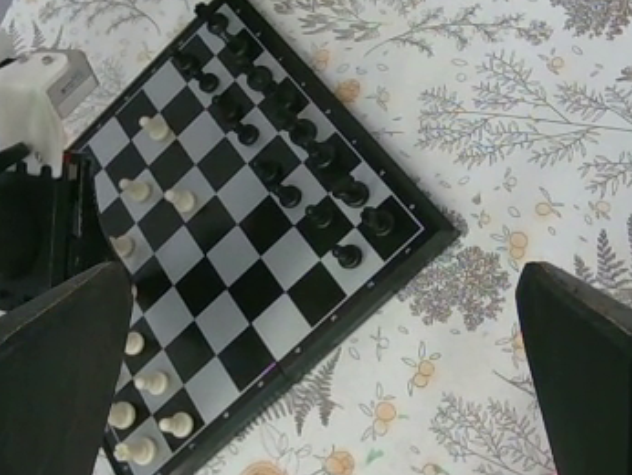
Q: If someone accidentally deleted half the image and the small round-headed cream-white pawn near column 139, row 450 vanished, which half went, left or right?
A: Left.
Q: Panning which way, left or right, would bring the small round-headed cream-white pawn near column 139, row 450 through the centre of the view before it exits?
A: Left.
